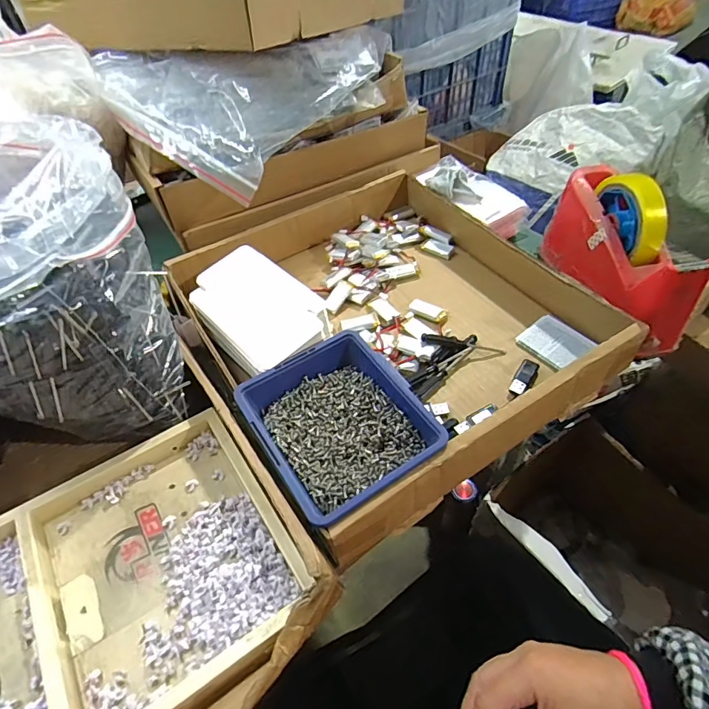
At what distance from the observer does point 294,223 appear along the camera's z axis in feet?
1.94

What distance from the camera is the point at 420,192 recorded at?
0.61 meters

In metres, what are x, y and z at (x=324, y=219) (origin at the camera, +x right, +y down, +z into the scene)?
(-0.039, -0.177, 0.602)

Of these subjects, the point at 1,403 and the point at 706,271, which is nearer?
the point at 1,403

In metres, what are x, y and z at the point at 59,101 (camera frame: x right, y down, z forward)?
(-0.324, -0.277, 0.514)

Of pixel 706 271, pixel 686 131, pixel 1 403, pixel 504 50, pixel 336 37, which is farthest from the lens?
pixel 504 50

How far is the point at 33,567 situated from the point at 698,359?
732mm

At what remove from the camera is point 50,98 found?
1.681 ft

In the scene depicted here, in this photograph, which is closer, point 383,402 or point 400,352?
point 383,402

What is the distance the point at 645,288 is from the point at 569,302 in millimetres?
75

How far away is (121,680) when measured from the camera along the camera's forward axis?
0.29m

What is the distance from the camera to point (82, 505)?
37.4 cm

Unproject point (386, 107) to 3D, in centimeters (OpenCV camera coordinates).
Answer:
(4.3, -32.9, 61.6)

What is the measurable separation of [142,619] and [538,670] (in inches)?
10.69

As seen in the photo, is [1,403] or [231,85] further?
[231,85]

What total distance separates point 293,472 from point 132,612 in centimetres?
14.7

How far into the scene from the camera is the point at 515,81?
179.4 centimetres

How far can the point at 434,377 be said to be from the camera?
1.451 ft

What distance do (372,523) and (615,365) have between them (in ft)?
0.90

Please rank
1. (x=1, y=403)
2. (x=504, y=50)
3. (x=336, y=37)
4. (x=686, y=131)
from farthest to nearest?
(x=504, y=50), (x=686, y=131), (x=336, y=37), (x=1, y=403)

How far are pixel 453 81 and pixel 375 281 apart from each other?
1.30m

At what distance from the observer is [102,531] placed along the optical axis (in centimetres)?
36.4

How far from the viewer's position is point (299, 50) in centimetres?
55.9
